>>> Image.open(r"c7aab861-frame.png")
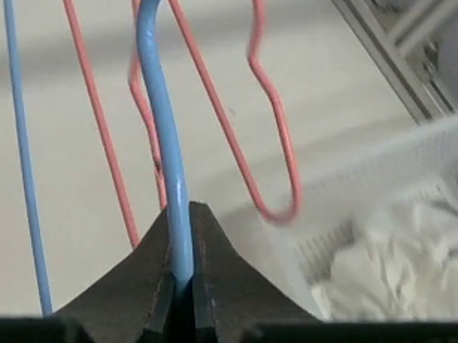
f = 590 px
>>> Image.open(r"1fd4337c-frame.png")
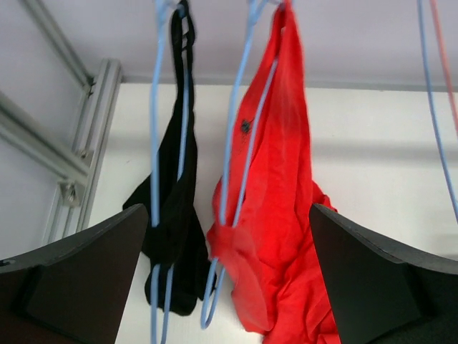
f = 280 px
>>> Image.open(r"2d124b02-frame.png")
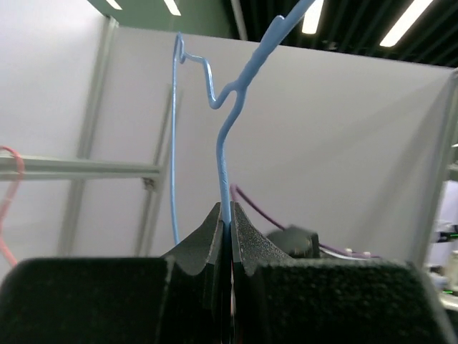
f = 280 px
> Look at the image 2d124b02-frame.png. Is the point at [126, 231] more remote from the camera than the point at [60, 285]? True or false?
True
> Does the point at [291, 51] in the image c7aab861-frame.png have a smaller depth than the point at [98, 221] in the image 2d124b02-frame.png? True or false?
True
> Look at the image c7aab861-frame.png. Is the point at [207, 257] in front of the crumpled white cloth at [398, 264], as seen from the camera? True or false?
True
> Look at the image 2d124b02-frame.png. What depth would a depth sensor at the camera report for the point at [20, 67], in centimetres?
65.2 centimeters
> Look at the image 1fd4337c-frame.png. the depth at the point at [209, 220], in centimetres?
56.2 centimeters
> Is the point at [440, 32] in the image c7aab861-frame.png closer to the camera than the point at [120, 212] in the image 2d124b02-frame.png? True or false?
True
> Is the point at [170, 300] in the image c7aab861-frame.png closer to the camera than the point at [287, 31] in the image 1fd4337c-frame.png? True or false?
True
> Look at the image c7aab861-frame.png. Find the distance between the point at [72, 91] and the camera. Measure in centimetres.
58.7 centimeters
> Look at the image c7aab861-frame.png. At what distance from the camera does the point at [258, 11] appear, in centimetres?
72.9 centimeters
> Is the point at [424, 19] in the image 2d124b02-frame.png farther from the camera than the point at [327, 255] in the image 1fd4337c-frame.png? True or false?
True
